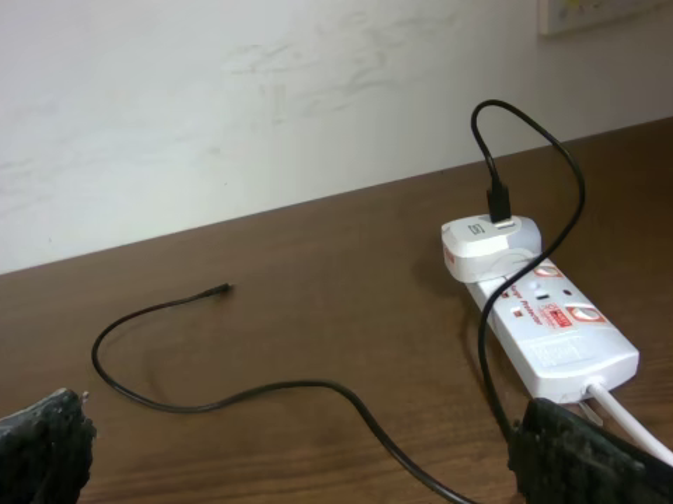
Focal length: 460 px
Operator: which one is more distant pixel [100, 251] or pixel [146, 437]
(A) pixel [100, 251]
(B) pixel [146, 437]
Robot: (A)
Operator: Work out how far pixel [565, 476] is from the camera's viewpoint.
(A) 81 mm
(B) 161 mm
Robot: (A)
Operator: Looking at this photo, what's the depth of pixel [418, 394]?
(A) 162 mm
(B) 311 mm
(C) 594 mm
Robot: (B)
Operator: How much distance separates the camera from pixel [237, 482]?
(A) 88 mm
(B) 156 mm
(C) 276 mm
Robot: (C)
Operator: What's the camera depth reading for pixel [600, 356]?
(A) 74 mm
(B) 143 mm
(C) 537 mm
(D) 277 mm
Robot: (D)
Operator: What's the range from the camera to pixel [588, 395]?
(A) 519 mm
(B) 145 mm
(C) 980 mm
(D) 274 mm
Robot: (D)
